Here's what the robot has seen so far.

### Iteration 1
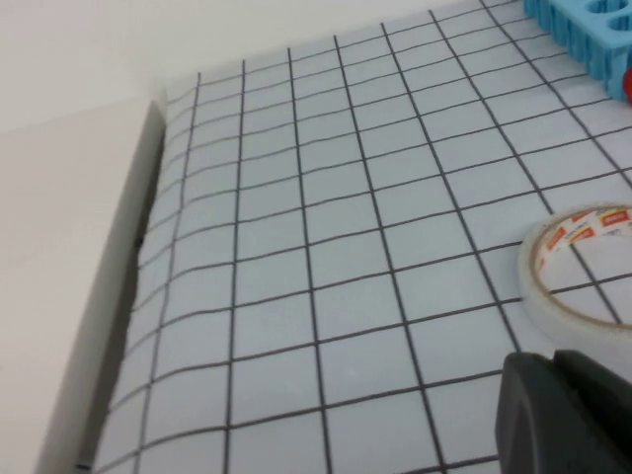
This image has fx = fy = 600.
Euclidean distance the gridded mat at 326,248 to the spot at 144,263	0.13 m
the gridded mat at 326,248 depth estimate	0.38 m
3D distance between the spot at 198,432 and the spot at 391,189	0.20 m

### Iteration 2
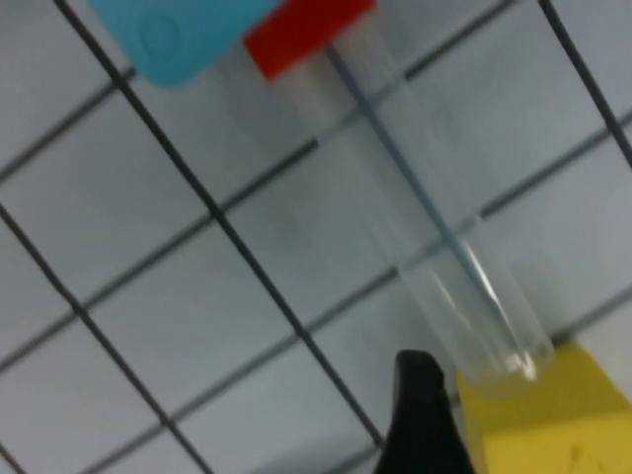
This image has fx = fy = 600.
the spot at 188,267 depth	0.18 m

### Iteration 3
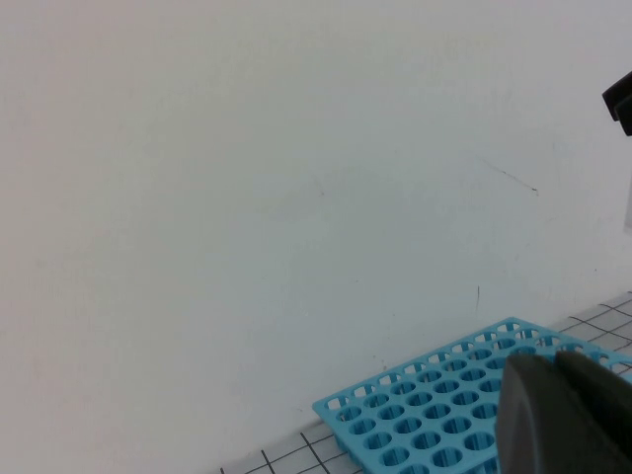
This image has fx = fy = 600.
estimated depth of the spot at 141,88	0.57 m
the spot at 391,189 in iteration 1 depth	0.41 m
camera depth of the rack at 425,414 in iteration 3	0.57 m
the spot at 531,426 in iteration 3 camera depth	0.09 m
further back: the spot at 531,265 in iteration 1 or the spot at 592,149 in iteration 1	the spot at 592,149 in iteration 1
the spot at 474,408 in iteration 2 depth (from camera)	0.16 m
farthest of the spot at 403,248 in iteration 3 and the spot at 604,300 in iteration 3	the spot at 604,300 in iteration 3
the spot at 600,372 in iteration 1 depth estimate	0.10 m
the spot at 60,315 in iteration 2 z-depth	0.19 m
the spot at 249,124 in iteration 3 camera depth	0.62 m
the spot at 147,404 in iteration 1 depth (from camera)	0.32 m
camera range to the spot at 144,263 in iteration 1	0.42 m
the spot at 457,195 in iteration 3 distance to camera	0.73 m
